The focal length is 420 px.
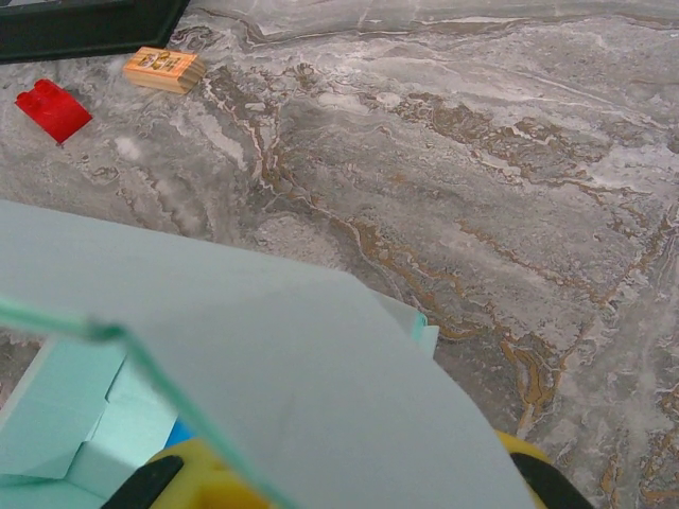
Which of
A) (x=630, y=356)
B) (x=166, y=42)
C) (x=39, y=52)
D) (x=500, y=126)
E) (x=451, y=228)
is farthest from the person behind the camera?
(x=39, y=52)

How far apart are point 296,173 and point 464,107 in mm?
110

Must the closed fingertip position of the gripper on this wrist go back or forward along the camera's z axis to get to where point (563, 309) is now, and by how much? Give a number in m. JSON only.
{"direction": "forward", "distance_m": 0.089}

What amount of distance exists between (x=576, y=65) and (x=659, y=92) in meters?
0.05

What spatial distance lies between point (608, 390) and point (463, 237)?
0.09m

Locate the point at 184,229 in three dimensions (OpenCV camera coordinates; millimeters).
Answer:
(-94, -15, 248)

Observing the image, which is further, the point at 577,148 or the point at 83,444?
the point at 577,148

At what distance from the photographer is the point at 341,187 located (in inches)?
9.46

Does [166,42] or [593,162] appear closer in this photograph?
[593,162]

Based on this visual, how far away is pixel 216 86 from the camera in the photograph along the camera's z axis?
0.31m

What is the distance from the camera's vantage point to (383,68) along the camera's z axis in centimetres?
28.3

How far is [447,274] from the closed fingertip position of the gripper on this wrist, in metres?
0.12

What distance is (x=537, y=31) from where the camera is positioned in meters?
0.27

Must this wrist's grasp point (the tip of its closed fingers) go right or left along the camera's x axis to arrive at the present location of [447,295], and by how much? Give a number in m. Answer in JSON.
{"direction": "right", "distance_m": 0.049}

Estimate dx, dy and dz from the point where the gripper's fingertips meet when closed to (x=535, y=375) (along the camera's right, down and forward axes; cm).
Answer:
(8.0, 1.5, 7.8)

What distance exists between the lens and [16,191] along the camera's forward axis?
297 millimetres

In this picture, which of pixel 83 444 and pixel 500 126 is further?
pixel 500 126

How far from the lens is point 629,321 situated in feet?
0.57

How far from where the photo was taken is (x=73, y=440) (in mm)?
165

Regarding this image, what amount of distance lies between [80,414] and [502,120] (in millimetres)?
257

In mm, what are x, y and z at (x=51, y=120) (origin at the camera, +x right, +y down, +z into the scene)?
(-217, -101, 307)

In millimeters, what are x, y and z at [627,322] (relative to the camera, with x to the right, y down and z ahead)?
(122, 29, 174)

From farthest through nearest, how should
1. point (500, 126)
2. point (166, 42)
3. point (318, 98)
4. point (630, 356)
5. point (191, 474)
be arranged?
point (166, 42), point (318, 98), point (500, 126), point (630, 356), point (191, 474)

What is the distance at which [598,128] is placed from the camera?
225mm

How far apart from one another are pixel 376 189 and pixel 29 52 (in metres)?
0.37

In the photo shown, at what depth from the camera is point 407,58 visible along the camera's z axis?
0.28m

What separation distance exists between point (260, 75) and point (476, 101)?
15.8cm
